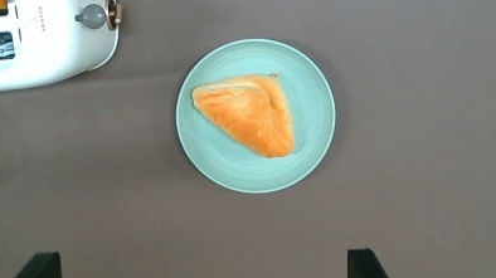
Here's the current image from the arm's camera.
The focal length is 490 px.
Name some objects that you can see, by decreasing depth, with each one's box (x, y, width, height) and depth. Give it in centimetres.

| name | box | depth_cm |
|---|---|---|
| light green plate | [176, 39, 160, 155] | 63.2 |
| bread slice | [193, 73, 102, 84] | 58.3 |

